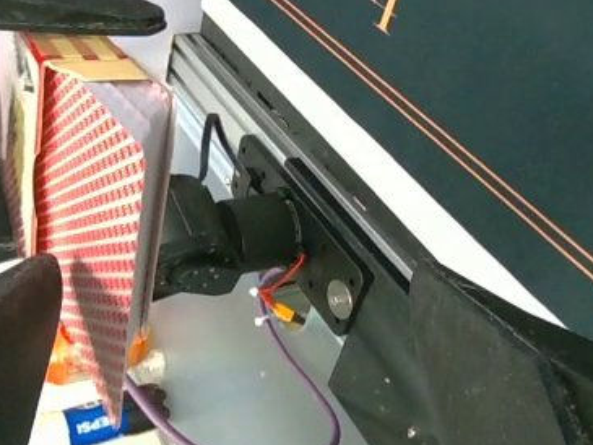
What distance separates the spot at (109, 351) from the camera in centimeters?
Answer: approximately 13.5 cm
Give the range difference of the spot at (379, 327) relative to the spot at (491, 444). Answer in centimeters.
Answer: approximately 36.5 cm
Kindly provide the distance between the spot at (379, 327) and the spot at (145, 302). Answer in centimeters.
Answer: approximately 35.9 cm
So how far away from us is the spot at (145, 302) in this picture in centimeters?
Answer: approximately 12.9 cm
